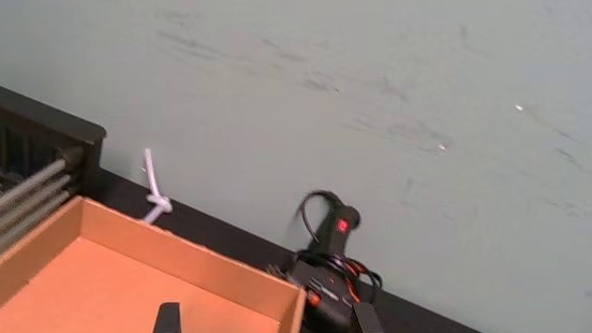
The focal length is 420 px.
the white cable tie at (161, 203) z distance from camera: 16.2 inches
